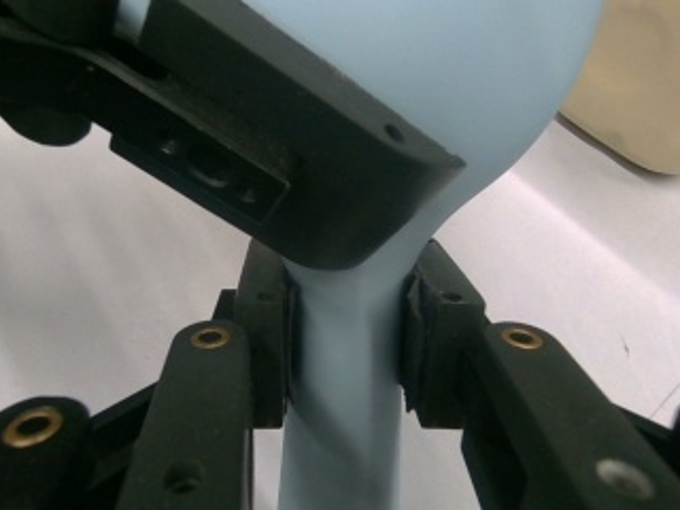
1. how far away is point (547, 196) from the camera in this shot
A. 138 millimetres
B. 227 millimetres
B. 227 millimetres
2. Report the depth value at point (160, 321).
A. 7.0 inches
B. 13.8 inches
A. 7.0 inches
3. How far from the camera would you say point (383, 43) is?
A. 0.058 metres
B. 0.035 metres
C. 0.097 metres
A. 0.058 metres
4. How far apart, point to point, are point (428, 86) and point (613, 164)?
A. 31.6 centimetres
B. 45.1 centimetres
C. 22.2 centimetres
C. 22.2 centimetres
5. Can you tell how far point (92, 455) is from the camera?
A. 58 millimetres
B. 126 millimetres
A. 58 millimetres
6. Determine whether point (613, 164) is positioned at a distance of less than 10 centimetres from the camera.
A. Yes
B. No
B. No
